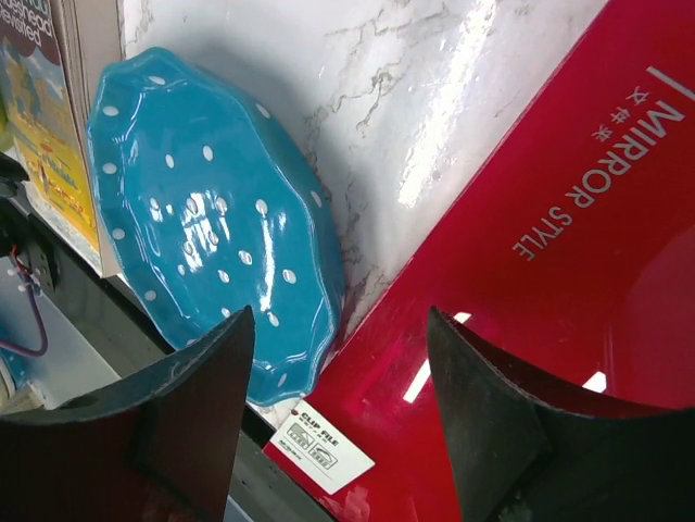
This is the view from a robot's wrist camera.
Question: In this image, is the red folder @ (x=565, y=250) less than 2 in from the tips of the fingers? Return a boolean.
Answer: false

